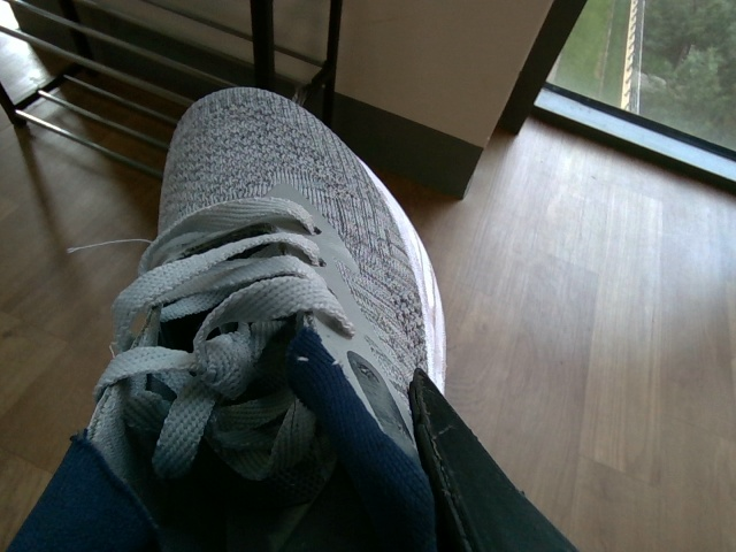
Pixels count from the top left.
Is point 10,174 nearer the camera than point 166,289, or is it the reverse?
Point 166,289.
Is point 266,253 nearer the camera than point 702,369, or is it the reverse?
Point 266,253.
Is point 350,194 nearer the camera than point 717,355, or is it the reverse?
Point 350,194.
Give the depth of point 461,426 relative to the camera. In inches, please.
3 inches.
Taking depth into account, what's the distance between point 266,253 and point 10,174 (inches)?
34 inches.
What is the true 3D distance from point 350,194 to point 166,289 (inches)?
3 inches.
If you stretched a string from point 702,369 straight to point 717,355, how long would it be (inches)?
2 inches.
